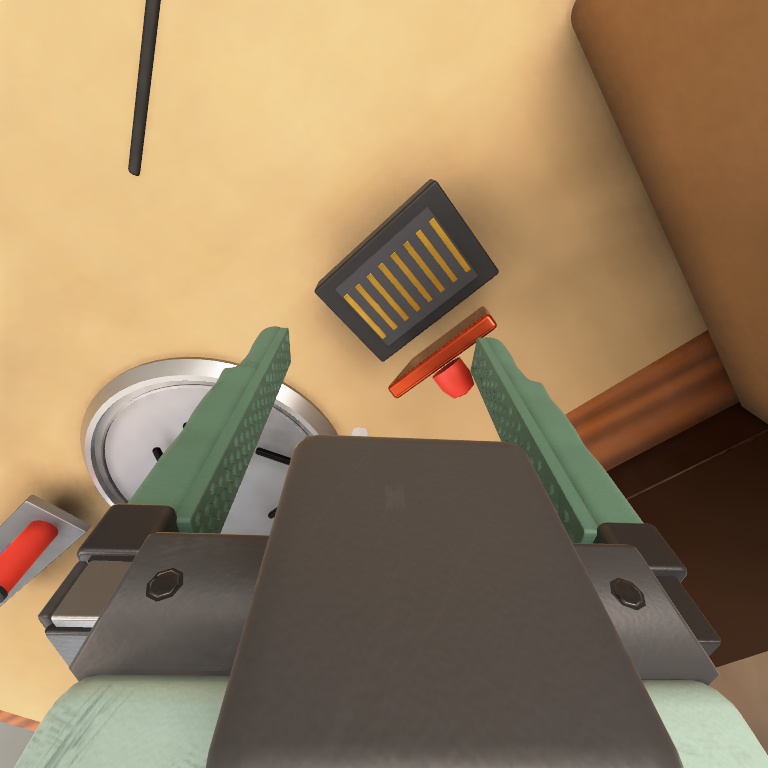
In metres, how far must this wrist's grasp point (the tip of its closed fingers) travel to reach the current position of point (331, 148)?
0.165

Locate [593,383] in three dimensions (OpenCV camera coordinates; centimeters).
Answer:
(18.9, 0.0, 34.5)

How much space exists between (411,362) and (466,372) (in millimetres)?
59

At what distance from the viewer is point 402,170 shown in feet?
0.845

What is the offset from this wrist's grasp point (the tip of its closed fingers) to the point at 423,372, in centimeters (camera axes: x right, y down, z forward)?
(1.9, 0.9, 1.6)

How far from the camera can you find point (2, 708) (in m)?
0.656

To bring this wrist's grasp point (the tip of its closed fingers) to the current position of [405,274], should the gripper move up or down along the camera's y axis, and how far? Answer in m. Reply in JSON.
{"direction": "up", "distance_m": 0.055}

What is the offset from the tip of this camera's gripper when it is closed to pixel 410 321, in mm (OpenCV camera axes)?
(19, -27, 92)

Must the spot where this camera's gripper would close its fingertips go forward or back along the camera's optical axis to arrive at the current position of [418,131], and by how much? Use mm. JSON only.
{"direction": "forward", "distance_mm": 79}

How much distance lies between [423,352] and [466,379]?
0.065 metres

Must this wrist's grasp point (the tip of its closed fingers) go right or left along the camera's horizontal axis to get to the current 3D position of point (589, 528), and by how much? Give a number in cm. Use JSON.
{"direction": "right", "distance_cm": 4.4}

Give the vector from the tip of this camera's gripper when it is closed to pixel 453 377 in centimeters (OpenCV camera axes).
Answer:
(3.2, 1.2, 0.5)

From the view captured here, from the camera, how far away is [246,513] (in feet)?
1.351

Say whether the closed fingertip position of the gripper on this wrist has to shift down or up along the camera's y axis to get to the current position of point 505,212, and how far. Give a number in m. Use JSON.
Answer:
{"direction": "up", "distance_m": 0.107}

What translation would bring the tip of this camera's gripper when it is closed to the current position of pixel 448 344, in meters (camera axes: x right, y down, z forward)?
(0.031, -0.003, 0.010)

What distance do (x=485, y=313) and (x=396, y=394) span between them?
5.7 cm

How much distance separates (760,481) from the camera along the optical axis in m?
0.313

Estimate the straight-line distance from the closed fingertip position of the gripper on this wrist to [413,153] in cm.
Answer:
16.2

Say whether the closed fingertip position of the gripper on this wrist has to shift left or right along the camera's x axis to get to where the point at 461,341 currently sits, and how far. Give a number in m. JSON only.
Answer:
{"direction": "right", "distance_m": 0.036}

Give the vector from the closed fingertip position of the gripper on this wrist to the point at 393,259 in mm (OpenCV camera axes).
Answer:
(6, -62, 70)
